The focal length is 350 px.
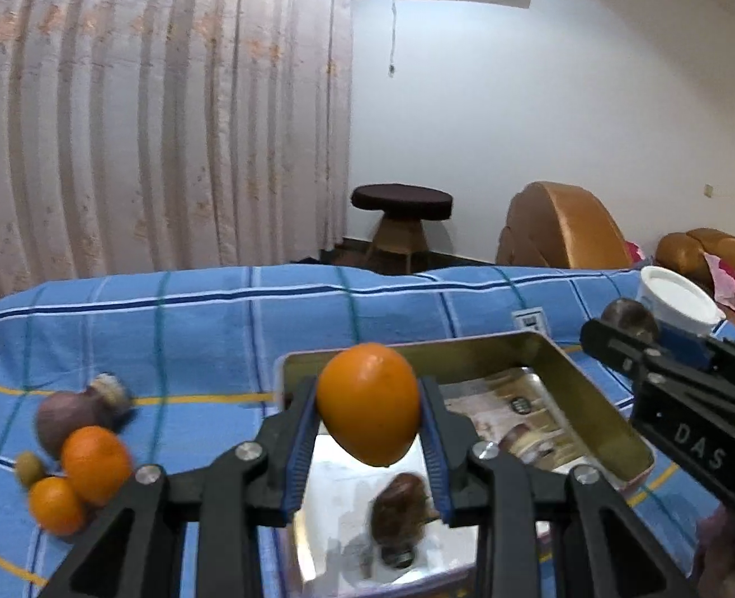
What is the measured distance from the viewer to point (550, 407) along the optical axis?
227 mm

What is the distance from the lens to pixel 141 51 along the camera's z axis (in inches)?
26.89

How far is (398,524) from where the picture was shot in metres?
0.127

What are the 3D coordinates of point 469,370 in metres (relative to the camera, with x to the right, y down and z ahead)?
(0.079, 0.055, 0.252)

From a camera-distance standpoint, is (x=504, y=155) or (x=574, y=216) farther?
(x=504, y=155)

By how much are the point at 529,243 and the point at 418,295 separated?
4.494ft

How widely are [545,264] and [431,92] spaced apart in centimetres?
153.6

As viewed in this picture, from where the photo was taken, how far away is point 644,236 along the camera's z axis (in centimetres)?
192.7

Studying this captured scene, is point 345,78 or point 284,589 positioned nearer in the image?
point 284,589

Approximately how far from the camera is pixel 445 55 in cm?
185.0

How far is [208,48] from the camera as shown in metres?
0.914

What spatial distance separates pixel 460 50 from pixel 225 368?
244.3 centimetres

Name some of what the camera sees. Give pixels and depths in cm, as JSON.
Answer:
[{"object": "blue checked cloth", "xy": [182, 332], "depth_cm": 23.3}, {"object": "shiny metal tin", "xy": [590, 399], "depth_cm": 18.9}, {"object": "round orange fruit", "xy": [369, 402], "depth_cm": 9.5}]

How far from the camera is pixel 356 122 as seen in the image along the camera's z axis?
7.311 feet

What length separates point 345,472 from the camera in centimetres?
18.2

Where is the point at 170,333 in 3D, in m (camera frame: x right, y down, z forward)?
(-0.151, 0.026, 0.231)

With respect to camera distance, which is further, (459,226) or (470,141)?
(459,226)

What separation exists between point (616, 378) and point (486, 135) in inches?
86.61
